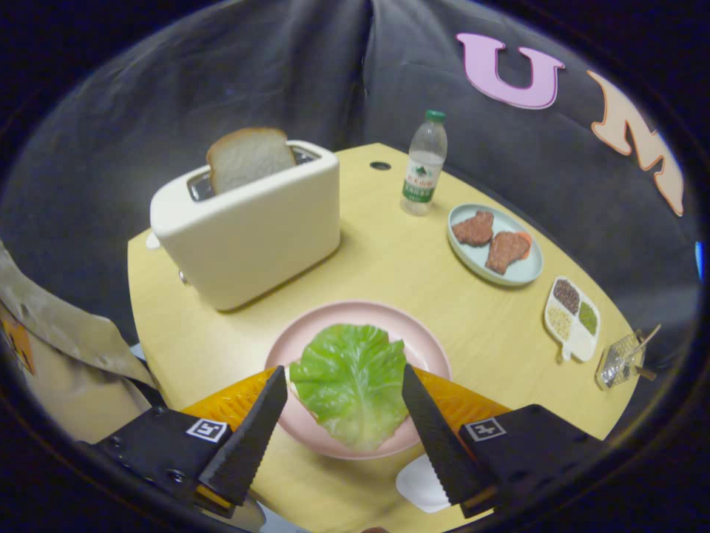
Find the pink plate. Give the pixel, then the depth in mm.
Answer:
(358,318), 289 mm

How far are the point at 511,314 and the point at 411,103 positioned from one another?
2.339ft

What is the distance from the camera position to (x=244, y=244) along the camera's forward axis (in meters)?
0.237

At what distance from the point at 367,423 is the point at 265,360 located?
128 millimetres

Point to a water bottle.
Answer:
(424, 164)

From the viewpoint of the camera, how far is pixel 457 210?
16.97 inches

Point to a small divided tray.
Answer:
(573, 318)

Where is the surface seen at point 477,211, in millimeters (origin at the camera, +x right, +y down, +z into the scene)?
(255, -134, 450)

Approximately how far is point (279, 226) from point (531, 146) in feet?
2.047

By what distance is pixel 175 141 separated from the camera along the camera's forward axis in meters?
0.432

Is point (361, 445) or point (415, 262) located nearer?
point (361, 445)

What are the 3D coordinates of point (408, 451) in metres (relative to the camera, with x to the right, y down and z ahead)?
(0.062, 0.237, 0.190)

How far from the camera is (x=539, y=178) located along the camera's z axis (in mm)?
448

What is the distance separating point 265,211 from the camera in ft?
0.741

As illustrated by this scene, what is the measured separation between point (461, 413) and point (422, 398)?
0.024 m

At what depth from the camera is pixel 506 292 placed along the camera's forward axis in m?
0.343

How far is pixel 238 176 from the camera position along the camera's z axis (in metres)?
0.208

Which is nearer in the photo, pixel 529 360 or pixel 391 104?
pixel 529 360

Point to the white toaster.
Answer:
(247, 229)

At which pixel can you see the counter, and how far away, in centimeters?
(390, 266), 37.3 centimeters

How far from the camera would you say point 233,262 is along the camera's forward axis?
0.244 metres

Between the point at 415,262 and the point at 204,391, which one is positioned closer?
the point at 204,391

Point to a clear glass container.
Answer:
[623, 360]
